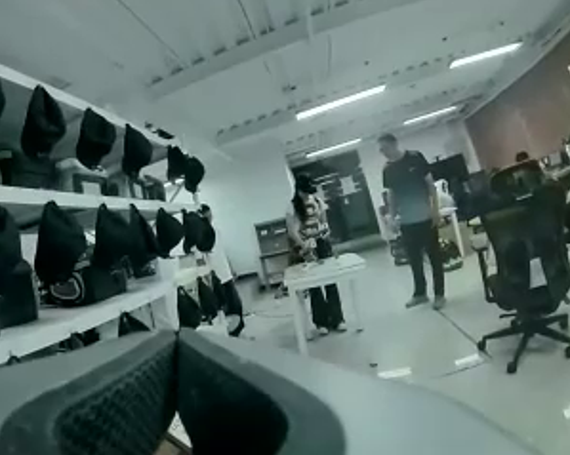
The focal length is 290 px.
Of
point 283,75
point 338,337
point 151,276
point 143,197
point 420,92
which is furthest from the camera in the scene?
point 420,92

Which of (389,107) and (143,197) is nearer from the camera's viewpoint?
(143,197)

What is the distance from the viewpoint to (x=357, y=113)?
4770 millimetres

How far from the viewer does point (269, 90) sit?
3.521m

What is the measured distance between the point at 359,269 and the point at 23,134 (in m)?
2.141

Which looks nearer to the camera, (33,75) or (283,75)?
(33,75)

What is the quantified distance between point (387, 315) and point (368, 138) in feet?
10.027

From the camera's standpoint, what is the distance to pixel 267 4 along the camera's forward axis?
1984mm

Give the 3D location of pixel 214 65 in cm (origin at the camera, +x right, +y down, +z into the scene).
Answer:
(-58.0, -152.0, 239.2)

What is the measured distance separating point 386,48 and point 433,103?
194.1cm

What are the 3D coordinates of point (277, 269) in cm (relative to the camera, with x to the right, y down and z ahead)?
(-11.5, 71.0, 501.3)

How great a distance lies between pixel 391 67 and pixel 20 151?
4519 millimetres

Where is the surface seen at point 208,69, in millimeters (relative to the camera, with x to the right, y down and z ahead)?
(-639, -1493, 2401)

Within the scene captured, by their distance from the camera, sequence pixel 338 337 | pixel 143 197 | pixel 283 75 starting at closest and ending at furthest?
pixel 143 197 → pixel 338 337 → pixel 283 75

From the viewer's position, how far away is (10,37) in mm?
1087

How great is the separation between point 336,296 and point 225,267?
1.195m

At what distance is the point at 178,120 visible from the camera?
345.9 cm

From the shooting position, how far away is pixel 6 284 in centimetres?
48.1

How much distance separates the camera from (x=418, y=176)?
2.718 m

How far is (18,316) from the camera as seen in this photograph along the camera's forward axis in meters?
0.642

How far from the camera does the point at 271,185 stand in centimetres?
479.3

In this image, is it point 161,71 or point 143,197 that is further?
point 161,71

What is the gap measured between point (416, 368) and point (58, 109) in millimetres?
2476
